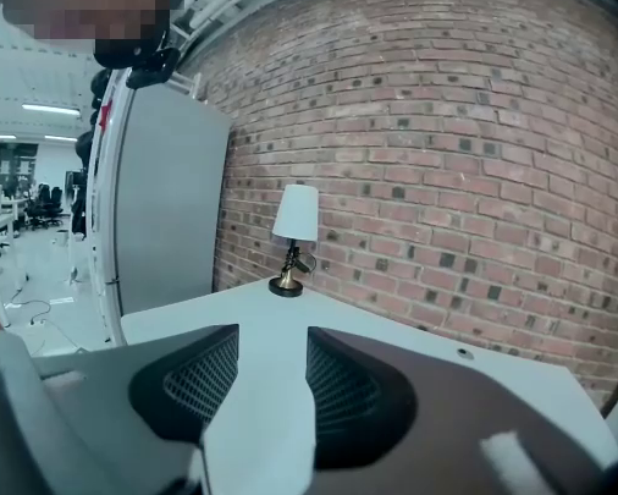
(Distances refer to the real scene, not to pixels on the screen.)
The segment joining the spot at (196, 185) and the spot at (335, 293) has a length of 753 millimeters.
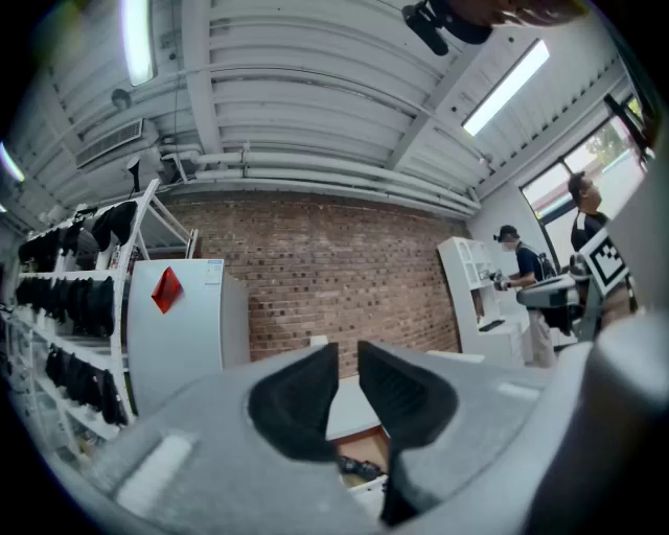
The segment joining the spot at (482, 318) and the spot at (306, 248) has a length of 2248 millimeters.
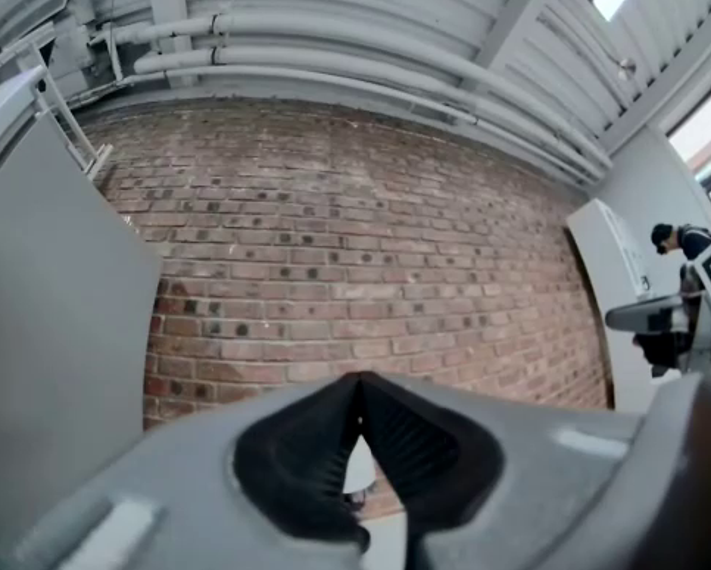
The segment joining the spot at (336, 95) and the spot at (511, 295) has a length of 1406 millimeters.
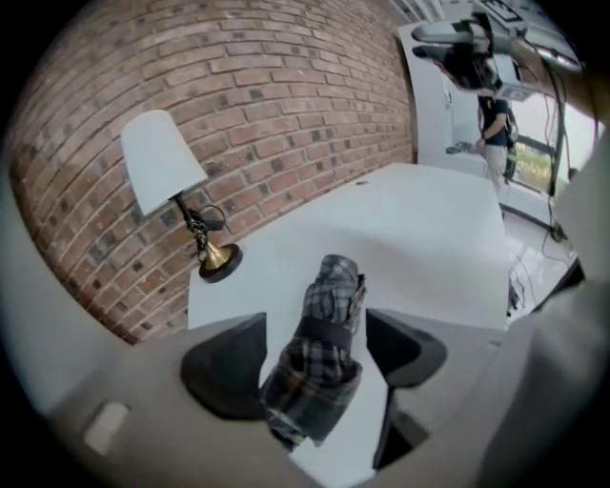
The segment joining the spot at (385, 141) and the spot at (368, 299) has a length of 964 millimeters.
